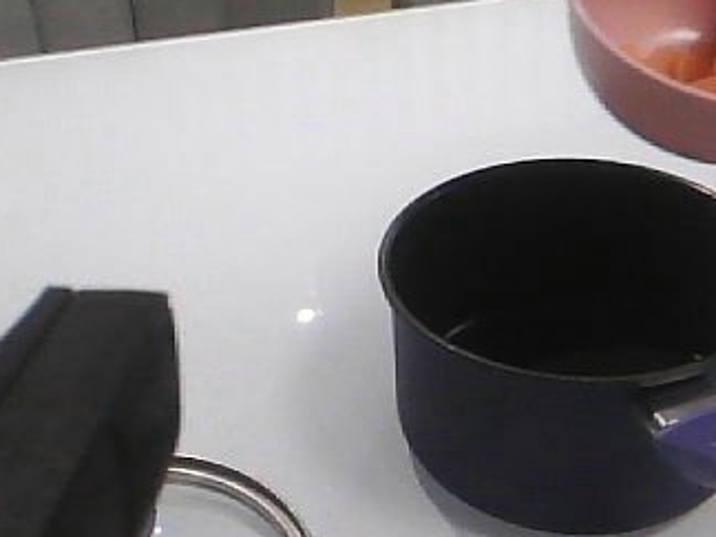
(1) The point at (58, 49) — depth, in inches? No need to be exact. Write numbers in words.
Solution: fifty-three inches
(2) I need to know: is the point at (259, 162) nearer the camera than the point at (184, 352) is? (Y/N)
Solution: N
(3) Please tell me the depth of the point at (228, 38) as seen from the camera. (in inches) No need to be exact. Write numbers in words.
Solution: thirty-six inches
